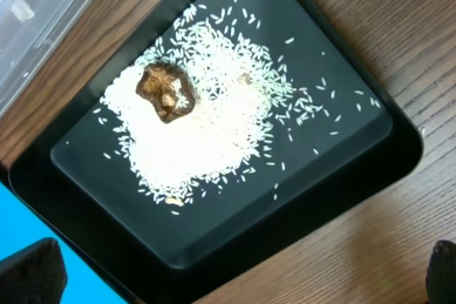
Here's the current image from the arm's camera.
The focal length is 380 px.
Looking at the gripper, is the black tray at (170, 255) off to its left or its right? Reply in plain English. Easy: left.
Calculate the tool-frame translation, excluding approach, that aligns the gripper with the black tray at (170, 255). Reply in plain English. Move the gripper 71 millimetres left and 195 millimetres down.
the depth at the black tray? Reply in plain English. Around 361 millimetres.
